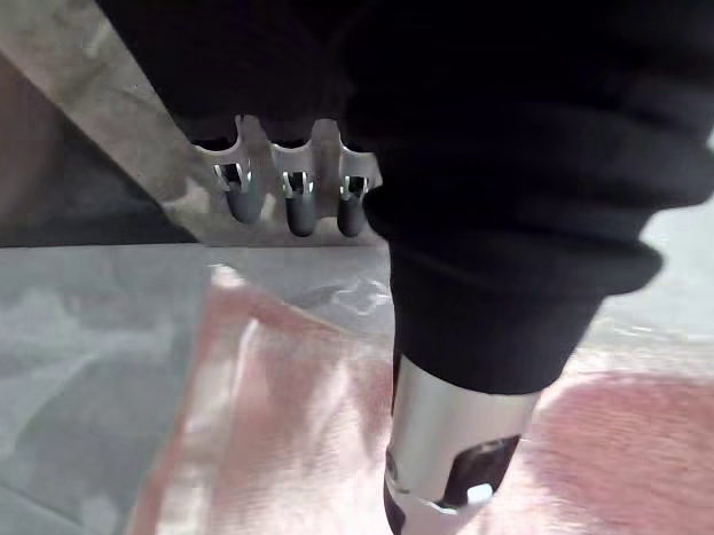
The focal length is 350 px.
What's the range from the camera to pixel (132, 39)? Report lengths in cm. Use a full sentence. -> The camera is separated from pixel (132, 39) by 7.3cm.
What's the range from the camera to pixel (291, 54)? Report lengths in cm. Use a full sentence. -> The camera is separated from pixel (291, 54) by 7.7cm.
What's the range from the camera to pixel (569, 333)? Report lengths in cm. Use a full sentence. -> The camera is separated from pixel (569, 333) by 6.2cm.
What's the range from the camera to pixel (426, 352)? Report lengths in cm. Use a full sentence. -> The camera is separated from pixel (426, 352) by 6.7cm.
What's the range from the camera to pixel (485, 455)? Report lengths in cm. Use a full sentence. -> The camera is separated from pixel (485, 455) by 7.1cm.
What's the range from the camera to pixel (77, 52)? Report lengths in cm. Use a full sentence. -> The camera is separated from pixel (77, 52) by 11.8cm.
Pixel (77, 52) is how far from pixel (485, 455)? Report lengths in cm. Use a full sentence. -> The distance from pixel (485, 455) to pixel (77, 52) is 16.8cm.
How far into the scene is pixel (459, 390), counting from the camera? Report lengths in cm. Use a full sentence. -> Pixel (459, 390) sits 6.4cm from the camera.
